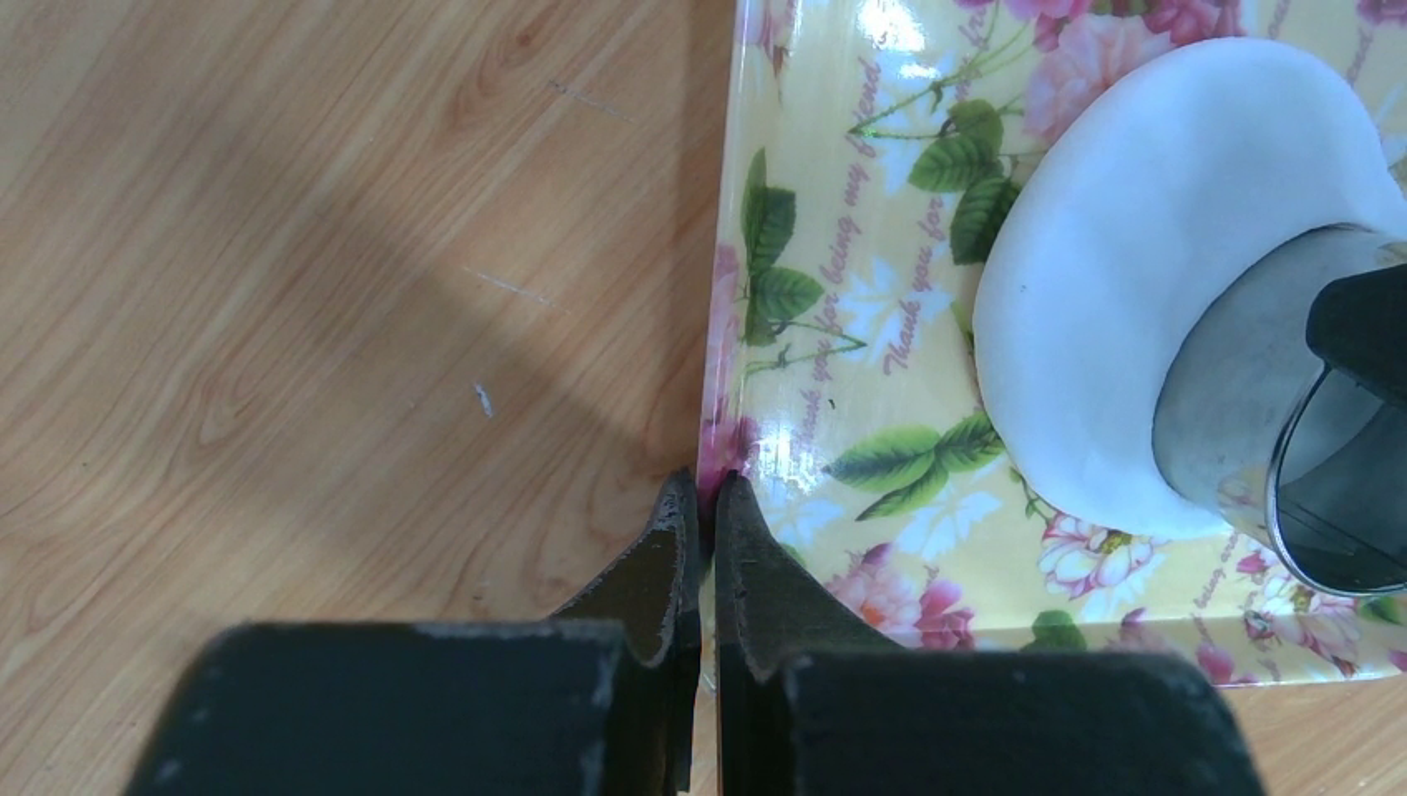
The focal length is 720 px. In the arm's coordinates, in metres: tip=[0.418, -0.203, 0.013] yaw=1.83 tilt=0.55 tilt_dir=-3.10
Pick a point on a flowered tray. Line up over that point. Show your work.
Flowered tray: at (906, 98)
Spot straight below the gripper: (707, 486)
Offset right in the picture ≈ 0.034 m
Offset up in the picture ≈ 0.076 m
Picture right, in the arm's axes = (cos(yaw), sin(yaw)) = (cos(1.83), sin(1.83)) = (-0.256, 0.967)
Picture up, in the arm's axes = (-sin(yaw), cos(yaw)) = (-0.967, -0.256)
Move = offset right × picture right + offset up × picture up = 0.034 × (-0.256, 0.967) + 0.076 × (-0.967, -0.256) = (-0.082, 0.013) m
New position = tip + move = (0.418, -0.203) + (-0.082, 0.013) = (0.336, -0.190) m
Length of the move = √((-0.082)² + 0.013²) = 0.083 m
Lined up already (within 0.02 m)? 0.083 ≥ 0.02, so no
